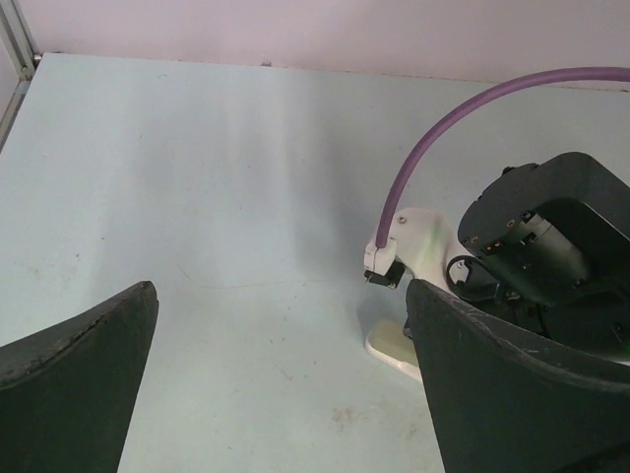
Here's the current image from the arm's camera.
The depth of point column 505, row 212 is 216 millimeters.
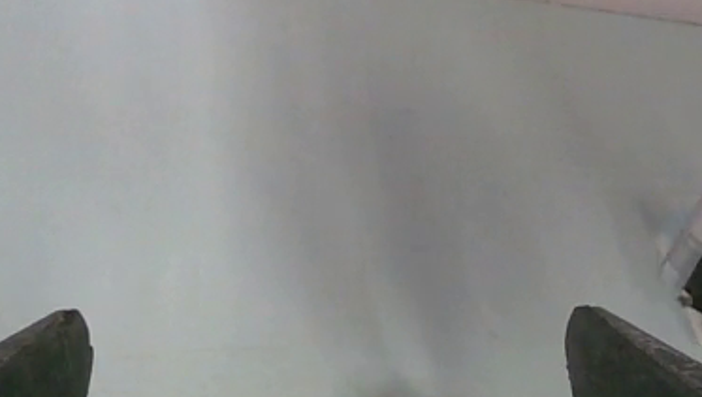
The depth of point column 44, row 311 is 469 millimeters.
